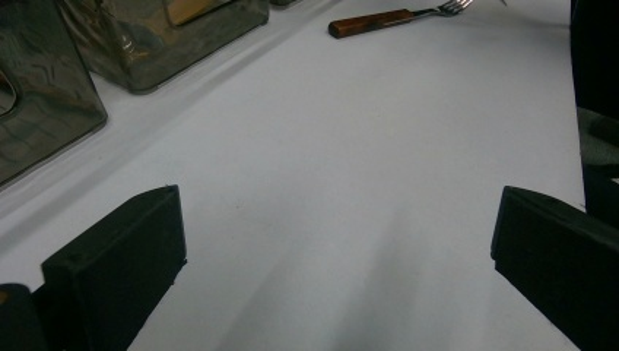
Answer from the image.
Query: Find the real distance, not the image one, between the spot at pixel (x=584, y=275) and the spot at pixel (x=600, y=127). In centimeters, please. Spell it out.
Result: One hundred fifty centimetres
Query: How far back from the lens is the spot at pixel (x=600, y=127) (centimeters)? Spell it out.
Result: One hundred fifteen centimetres
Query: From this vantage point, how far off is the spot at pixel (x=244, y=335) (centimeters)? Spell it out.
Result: Twelve centimetres
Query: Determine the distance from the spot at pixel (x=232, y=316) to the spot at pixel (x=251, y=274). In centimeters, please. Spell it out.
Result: Two centimetres
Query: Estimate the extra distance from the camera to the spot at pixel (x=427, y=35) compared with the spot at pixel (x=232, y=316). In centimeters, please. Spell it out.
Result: Nineteen centimetres
